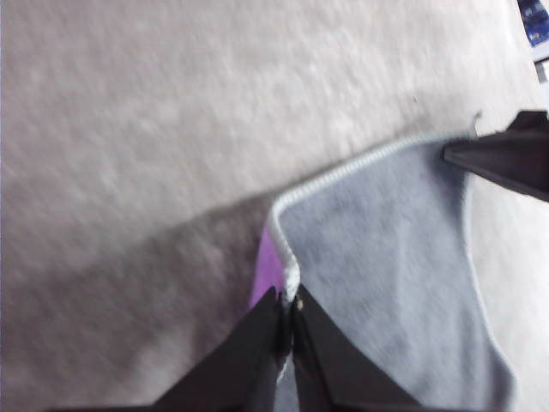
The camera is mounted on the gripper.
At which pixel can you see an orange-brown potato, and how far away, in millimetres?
not in view

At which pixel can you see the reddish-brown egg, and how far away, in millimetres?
reddish-brown egg not visible

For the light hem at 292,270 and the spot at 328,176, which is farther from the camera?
spot at 328,176

